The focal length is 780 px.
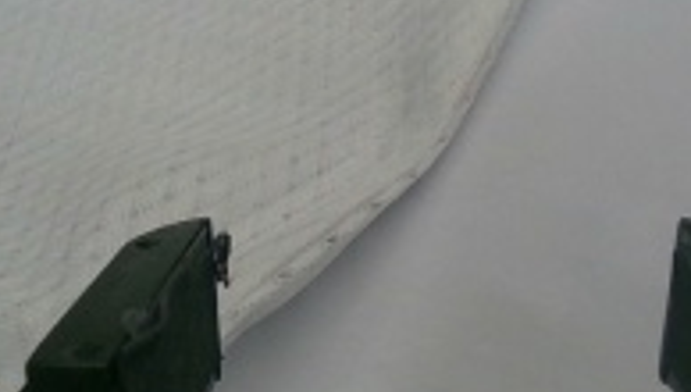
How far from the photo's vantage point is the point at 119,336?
0.07 meters

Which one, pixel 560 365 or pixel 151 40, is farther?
pixel 151 40

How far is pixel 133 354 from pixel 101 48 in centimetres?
15.4

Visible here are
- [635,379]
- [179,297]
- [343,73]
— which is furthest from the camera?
[343,73]

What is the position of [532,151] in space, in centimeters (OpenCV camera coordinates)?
(4.4, -1.0, 18.0)

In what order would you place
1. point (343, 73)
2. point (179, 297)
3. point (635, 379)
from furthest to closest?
point (343, 73)
point (635, 379)
point (179, 297)

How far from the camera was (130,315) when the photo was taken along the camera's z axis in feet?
0.25

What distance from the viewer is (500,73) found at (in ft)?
0.63

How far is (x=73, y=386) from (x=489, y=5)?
0.16 m

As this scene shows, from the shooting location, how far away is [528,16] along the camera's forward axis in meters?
0.20

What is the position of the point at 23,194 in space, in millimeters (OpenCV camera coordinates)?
(-75, 0, 183)

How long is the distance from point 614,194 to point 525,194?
0.066 feet

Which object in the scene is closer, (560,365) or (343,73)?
(560,365)

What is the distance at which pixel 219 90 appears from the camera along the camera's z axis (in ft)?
0.65

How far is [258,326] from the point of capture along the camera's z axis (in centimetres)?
16.2

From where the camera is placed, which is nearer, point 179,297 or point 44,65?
point 179,297

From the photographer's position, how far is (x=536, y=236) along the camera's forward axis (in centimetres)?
16.7

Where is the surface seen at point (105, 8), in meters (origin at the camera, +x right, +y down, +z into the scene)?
(-0.066, -0.051, 0.217)

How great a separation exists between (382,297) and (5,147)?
10.1 centimetres

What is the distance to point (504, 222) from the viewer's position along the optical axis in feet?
0.56

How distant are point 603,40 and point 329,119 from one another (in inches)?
2.88

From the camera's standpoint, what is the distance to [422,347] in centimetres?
15.6
